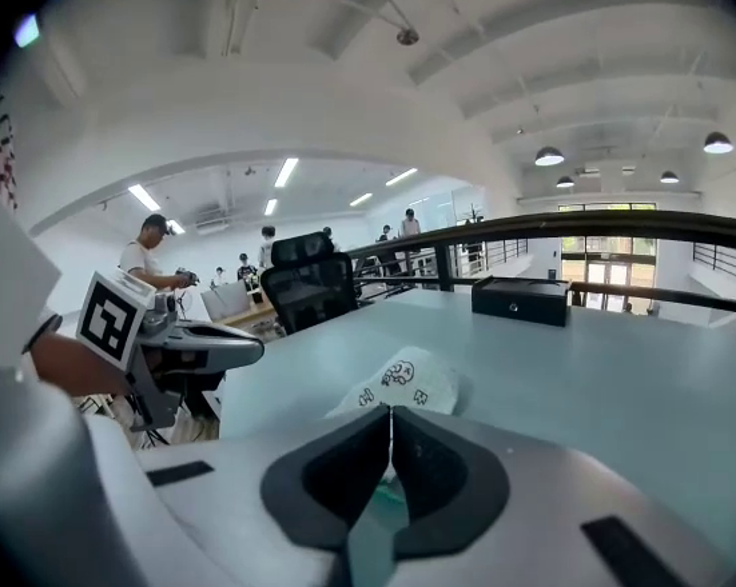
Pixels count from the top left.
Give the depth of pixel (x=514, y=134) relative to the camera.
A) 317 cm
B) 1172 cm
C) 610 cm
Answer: A
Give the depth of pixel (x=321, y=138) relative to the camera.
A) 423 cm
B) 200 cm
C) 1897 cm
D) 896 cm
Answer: B
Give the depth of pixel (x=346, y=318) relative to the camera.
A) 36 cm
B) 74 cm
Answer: B
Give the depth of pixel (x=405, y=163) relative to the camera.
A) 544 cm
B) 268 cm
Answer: B
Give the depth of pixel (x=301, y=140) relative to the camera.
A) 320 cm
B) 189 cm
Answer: B
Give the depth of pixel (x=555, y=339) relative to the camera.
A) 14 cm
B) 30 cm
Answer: B
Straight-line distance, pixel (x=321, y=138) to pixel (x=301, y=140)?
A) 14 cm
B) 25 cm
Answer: B
